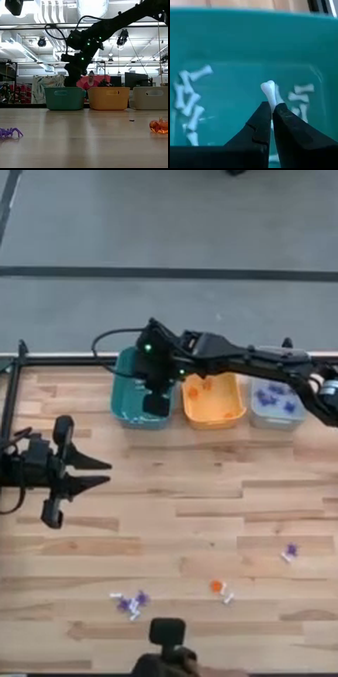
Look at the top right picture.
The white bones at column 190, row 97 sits 7.0 inches from the camera.
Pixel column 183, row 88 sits 7.0 inches from the camera.
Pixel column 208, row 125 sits 6.9 inches from the camera.
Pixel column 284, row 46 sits 7.0 inches from the camera.
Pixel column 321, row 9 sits 8.7 inches from the camera.
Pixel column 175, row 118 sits 6.8 inches from the camera.
